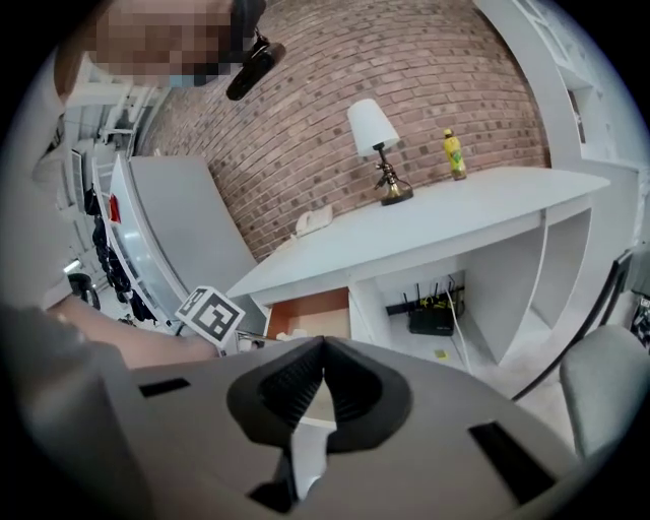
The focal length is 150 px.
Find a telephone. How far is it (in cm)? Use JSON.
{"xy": [310, 220], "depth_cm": 71.7}
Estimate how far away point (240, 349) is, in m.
0.212
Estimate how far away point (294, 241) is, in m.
0.640
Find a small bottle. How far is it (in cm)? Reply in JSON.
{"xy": [452, 145], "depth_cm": 41.8}
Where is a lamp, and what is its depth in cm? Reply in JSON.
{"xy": [373, 132], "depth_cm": 40.2}
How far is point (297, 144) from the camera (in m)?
0.687
